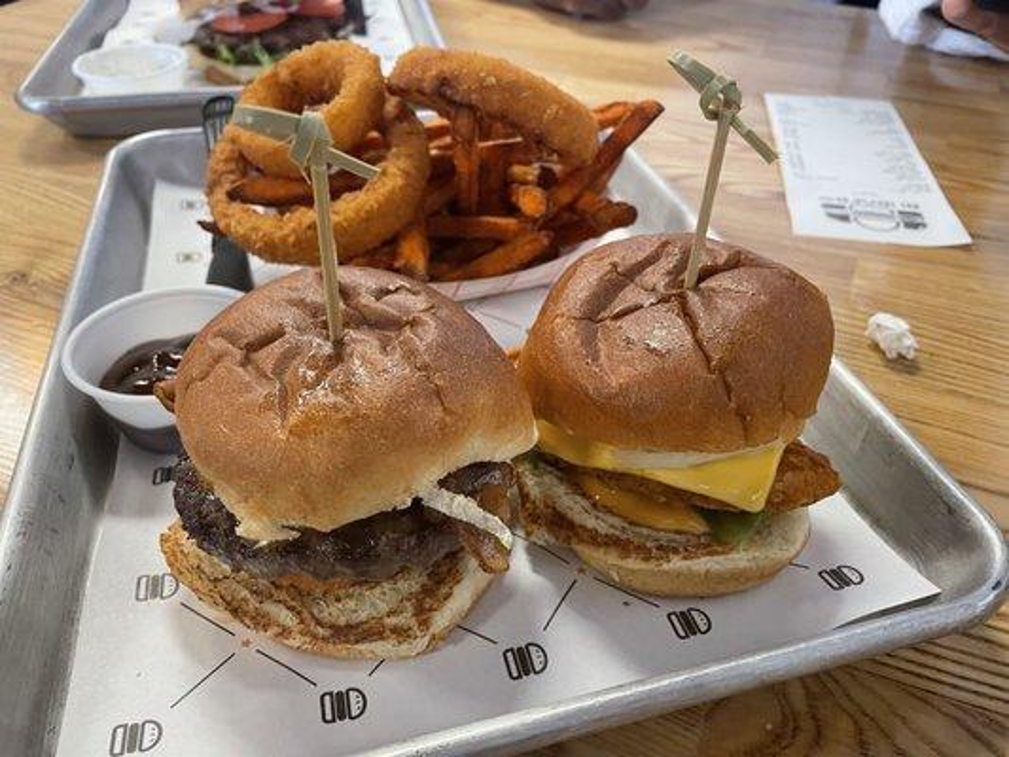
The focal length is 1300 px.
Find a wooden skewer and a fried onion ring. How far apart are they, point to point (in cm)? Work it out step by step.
Wooden skewer: at (708, 195), depth ~ 40.7 cm
Fried onion ring: at (347, 211), depth ~ 52.2 cm
Difference across the image ~ 12.7 cm
Depth difference = 52.2 - 40.7 = 11.5 cm
Straight-line distance = sqrt(difference across the image**2 + depth difference**2) = sqrt(12.7**2 + 11.5**2) = 17.1 cm
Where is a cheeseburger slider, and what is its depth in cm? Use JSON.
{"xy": [343, 464], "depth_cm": 37.1}
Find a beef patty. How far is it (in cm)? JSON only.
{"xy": [353, 538], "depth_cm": 38.5}
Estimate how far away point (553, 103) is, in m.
0.52
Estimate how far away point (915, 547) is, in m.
0.44
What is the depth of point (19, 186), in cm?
65.0
